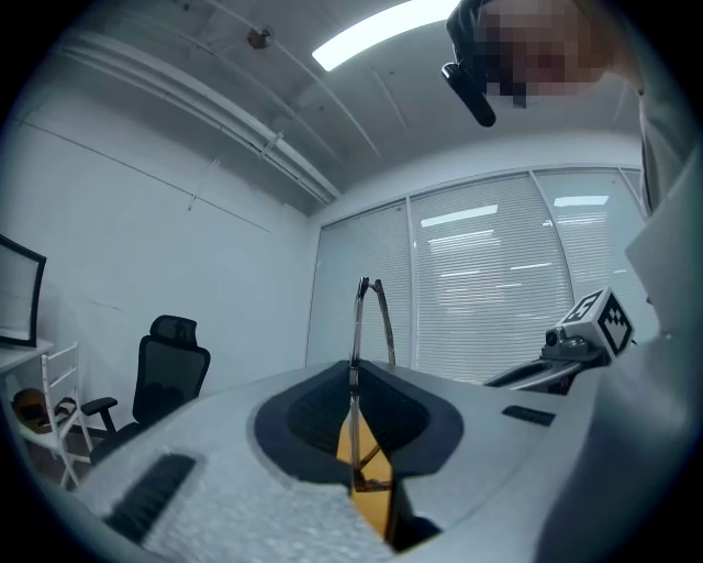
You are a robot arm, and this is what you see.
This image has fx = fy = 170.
**Question:** i need the depth for the point at (x=219, y=296)
**Answer:** 1.24 metres

**Question:** Give me the depth of the point at (x=491, y=188).
**Answer:** 1.02 metres

**Question:** The point at (x=325, y=166) and the point at (x=426, y=312): which of them is farther from the lens?
**Answer:** The point at (x=325, y=166)

**Question:** Please report the distance between the lens and the point at (x=252, y=156).
**Answer:** 1.54 metres

**Question:** how far is the point at (x=426, y=312) from the point at (x=325, y=166) in real life
**Answer:** 2.57 metres

**Question:** distance from camera to the point at (x=449, y=206)?
**Answer:** 1.21 metres

**Question:** how far away is the point at (x=229, y=241) from the camera in this shot
**Answer:** 1.35 metres

